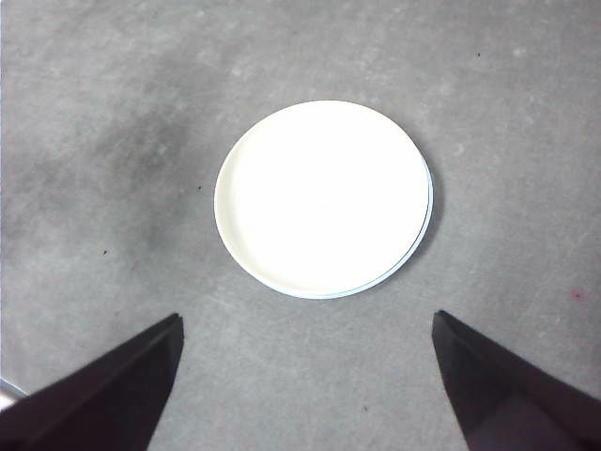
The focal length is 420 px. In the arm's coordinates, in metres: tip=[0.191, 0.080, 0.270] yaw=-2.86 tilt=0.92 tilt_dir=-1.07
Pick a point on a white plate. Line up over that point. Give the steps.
White plate: at (324, 187)
Going straight down, the gripper lands at: (391, 416)
Error right in the image ≈ -0.047 m
Error up in the image ≈ 0.212 m
Image right, in the arm's axes = (cos(yaw), sin(yaw)) = (cos(-2.86), sin(-2.86)) = (-0.961, -0.278)
Image up, in the arm's axes = (-sin(yaw), cos(yaw)) = (0.278, -0.961)
Move = error right × image right + error up × image up = -0.047 × (-0.961, -0.278) + 0.212 × (0.278, -0.961) = (0.104, -0.191) m
New position = tip + move = (0.191, 0.080) + (0.104, -0.191) = (0.295, -0.111) m
Distance to move = √(0.104² + (-0.191)²) = 0.217 m
Lined up before the move (within 0.02 m)? 0.217 ≥ 0.02, so no
